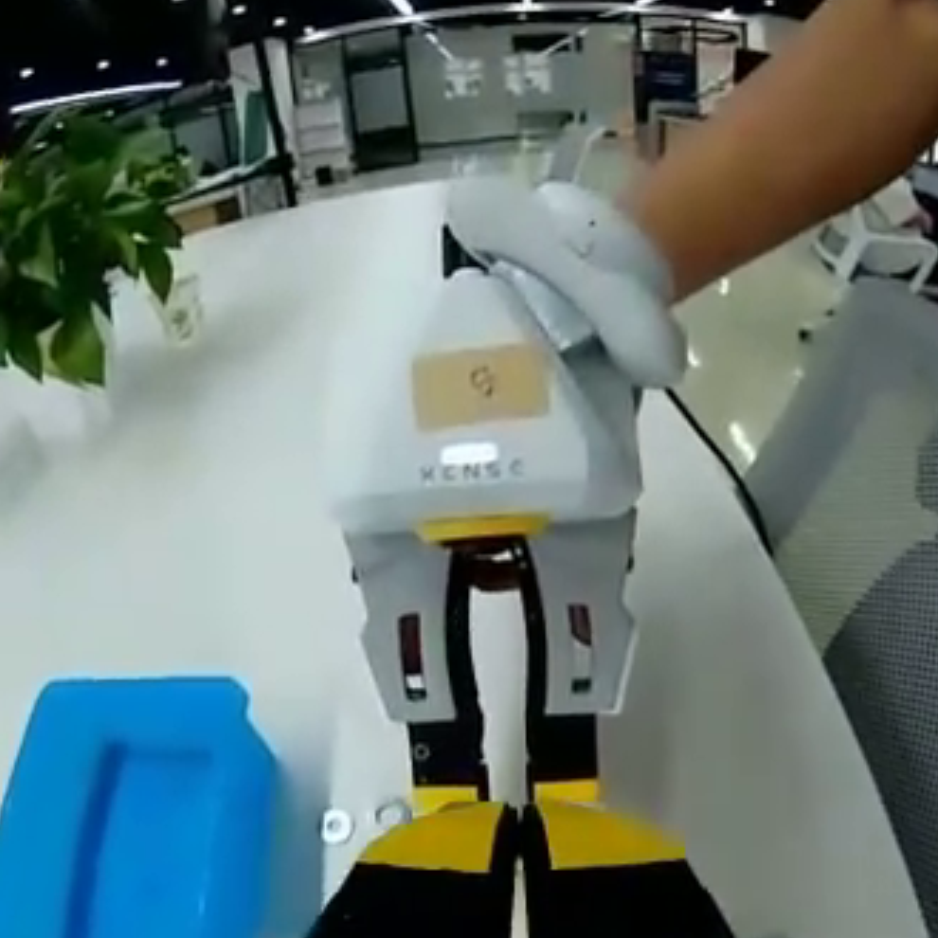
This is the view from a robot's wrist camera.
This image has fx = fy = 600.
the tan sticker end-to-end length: 0.025 m
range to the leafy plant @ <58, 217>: 0.356 m
